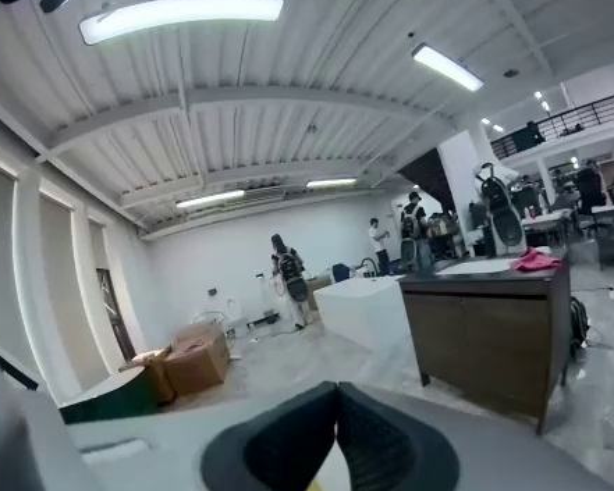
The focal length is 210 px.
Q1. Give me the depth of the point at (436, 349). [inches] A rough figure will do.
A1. 36 inches

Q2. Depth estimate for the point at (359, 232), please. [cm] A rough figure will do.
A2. 571 centimetres

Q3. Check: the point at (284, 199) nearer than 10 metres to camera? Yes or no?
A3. yes

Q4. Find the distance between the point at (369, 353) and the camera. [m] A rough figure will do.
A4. 1.77 metres

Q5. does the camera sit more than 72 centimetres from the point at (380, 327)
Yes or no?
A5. yes

